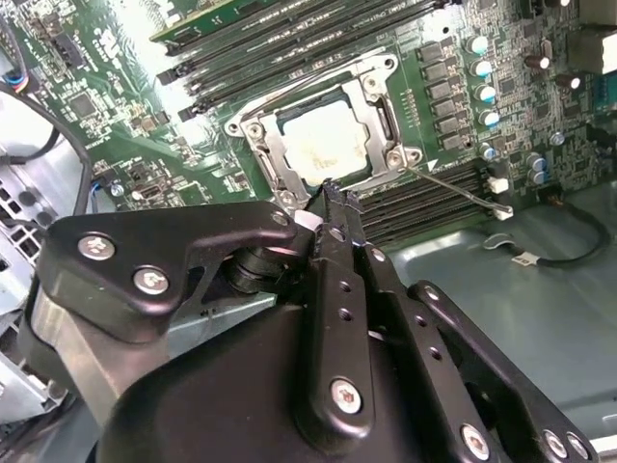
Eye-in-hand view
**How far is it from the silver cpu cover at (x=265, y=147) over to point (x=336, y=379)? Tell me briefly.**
Roughly 178 millimeters in a straight line.

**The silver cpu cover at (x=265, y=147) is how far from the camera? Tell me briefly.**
Around 224 millimeters.

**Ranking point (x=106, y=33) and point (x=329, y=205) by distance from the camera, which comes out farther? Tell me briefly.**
Point (x=106, y=33), by depth.

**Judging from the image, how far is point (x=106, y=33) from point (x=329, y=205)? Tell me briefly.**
Roughly 156 millimeters.

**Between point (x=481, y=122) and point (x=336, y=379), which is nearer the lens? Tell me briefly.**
I'd say point (x=336, y=379).

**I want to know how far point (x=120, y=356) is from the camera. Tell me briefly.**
Looks like 65 millimeters.

